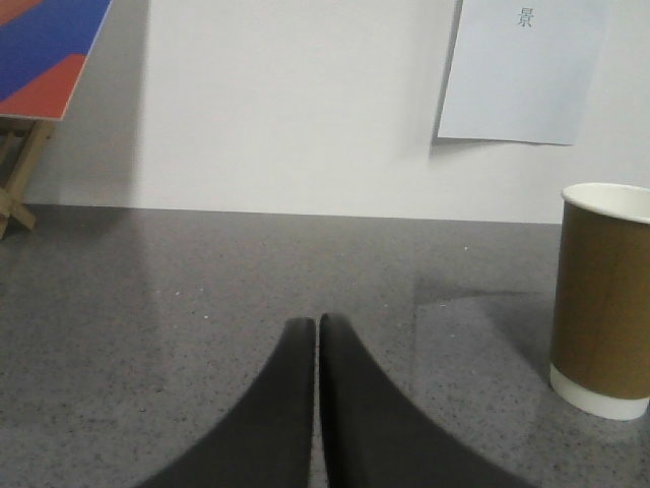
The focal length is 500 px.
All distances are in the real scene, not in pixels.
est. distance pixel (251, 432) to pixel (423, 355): 0.321 meters
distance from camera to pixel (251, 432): 0.071 meters
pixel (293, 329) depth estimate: 0.109 meters
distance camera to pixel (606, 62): 0.668 meters
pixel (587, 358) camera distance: 0.313 meters
